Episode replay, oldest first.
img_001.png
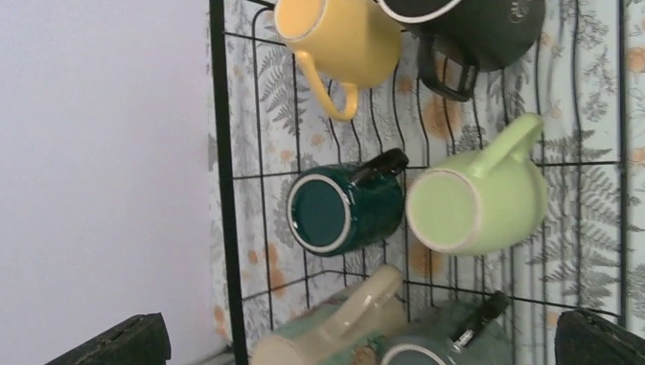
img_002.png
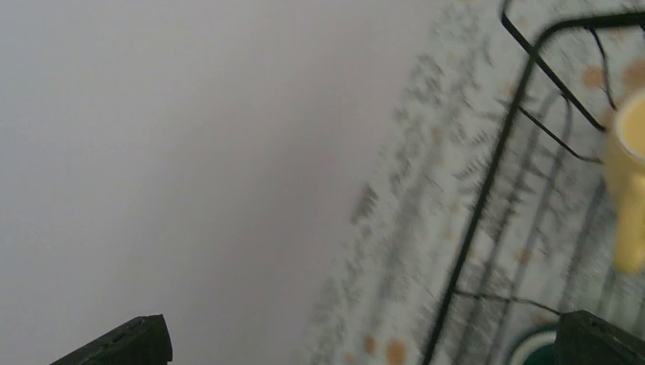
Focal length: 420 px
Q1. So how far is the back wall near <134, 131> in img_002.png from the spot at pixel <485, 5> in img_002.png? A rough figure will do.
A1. 409 millimeters

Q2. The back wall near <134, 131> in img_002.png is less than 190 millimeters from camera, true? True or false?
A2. false

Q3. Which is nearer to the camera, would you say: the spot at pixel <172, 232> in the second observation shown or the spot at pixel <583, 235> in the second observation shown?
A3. the spot at pixel <583, 235> in the second observation shown

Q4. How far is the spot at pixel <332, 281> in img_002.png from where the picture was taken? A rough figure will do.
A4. 556 millimeters

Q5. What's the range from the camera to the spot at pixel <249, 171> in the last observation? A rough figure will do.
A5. 440 millimeters

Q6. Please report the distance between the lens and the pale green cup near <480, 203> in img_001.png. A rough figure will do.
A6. 260 millimeters

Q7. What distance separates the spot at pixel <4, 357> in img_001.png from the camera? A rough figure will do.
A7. 484 millimeters

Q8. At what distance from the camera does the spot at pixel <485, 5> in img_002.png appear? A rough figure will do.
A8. 482 millimeters

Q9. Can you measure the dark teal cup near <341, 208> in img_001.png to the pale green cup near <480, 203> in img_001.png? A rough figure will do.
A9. 128 millimeters

